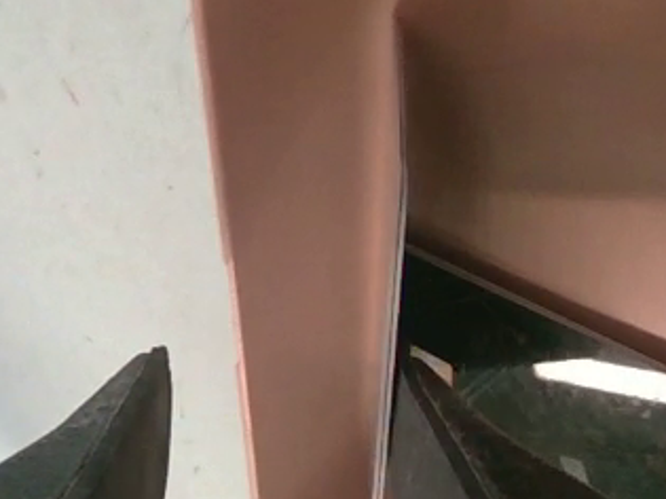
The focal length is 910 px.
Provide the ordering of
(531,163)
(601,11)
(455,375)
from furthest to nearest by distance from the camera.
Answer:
(455,375), (531,163), (601,11)

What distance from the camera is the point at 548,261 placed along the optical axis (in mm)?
159

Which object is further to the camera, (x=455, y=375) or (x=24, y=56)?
(x=24, y=56)

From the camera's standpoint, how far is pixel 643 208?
0.464ft

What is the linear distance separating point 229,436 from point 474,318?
0.485 ft

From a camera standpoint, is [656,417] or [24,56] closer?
[656,417]

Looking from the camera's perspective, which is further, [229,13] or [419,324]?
[419,324]

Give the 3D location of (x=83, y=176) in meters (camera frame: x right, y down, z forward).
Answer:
(-0.079, -0.023, 0.284)

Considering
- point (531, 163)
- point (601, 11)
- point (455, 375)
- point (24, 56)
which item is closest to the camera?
point (601, 11)

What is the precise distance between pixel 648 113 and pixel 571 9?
0.74 inches

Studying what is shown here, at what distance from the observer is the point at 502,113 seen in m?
0.15

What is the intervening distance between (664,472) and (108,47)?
0.547 ft

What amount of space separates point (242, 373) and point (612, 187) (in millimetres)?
74

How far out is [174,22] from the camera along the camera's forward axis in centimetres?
21.2

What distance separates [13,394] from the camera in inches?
18.20

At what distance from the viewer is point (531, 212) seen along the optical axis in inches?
6.21

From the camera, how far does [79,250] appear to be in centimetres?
31.4

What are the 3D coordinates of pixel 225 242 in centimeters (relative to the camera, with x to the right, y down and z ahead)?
(-1.9, -0.1, 15.5)

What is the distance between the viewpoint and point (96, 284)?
1.043ft

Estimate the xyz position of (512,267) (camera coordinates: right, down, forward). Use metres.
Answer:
(0.032, 0.003, 0.166)

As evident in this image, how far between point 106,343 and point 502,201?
0.21 metres

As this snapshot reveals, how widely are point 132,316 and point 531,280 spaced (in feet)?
0.59

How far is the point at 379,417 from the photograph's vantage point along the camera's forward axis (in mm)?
184
